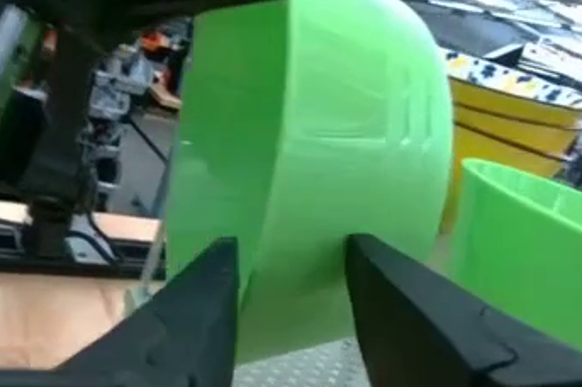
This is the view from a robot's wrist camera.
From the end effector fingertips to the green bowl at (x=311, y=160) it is 2.0 centimetres.
